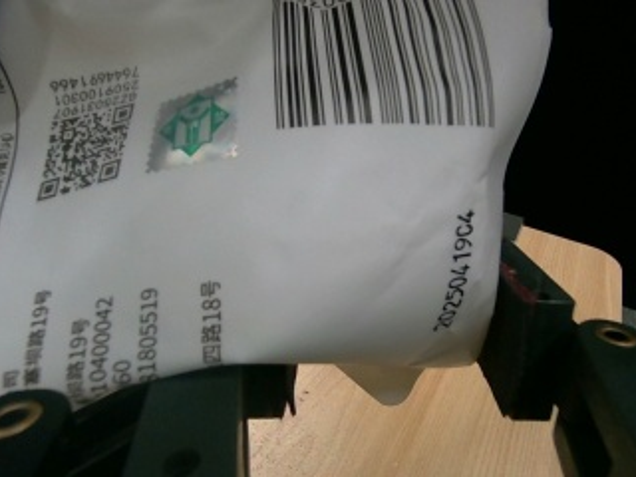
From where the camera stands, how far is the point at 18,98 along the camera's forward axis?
0.084m

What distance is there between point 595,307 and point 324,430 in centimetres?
21.5

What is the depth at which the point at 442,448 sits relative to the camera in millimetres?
202

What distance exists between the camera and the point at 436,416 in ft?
0.712

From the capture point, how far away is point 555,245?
358 mm

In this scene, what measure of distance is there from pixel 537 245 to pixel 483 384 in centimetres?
17.2

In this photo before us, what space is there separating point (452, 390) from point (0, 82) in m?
0.227

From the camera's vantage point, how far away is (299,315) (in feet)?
0.213

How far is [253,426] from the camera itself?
20.9 cm

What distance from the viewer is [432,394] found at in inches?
8.95

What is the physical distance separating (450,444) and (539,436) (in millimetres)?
47

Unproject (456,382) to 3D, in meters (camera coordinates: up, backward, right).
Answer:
(-0.080, -0.235, 0.077)

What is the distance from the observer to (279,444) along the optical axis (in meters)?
0.202

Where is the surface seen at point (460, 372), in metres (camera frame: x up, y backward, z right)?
(-0.076, -0.241, 0.081)
